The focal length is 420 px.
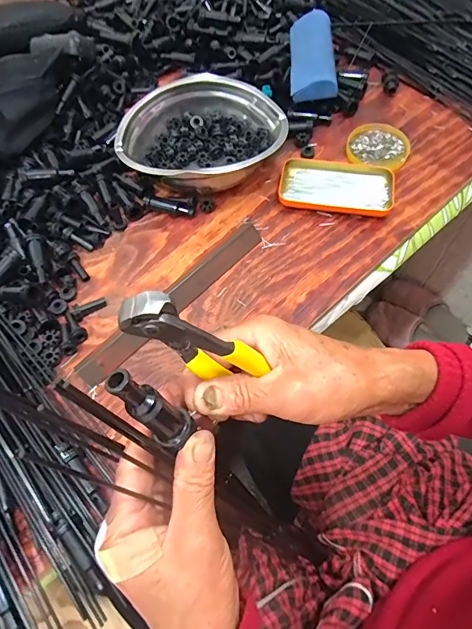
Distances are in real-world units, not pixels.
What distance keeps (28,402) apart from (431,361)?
1.199ft

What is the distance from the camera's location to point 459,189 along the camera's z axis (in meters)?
0.57

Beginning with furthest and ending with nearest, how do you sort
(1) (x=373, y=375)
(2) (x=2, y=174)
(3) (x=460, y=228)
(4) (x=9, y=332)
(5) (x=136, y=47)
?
(3) (x=460, y=228)
(5) (x=136, y=47)
(2) (x=2, y=174)
(4) (x=9, y=332)
(1) (x=373, y=375)

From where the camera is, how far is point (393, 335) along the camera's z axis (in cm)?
124.3

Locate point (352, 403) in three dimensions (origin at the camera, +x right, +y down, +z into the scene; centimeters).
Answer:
(6.8, 5.2, 24.7)

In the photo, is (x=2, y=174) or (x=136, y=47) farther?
(x=136, y=47)

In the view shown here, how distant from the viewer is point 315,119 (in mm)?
609

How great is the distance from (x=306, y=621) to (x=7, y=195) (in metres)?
0.62

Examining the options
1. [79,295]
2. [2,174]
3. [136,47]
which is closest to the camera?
[79,295]

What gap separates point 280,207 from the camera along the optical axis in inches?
21.90

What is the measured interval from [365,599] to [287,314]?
298mm

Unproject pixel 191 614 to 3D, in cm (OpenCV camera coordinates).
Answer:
(-2.3, 15.4, 21.7)

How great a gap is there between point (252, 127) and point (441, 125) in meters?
0.28

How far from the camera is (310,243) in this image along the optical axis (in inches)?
20.67

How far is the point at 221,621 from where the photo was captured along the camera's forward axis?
220 millimetres

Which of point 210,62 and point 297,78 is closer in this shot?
point 297,78

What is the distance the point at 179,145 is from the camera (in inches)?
23.56

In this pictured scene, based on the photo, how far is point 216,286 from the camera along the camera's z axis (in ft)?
1.64

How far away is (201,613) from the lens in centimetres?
21.8

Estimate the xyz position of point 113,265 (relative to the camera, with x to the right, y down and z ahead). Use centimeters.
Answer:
(-15.1, -6.0, 52.4)

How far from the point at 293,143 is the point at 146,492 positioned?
20.69 inches

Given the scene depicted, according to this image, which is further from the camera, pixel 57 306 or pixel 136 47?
pixel 136 47

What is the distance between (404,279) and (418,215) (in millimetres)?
891
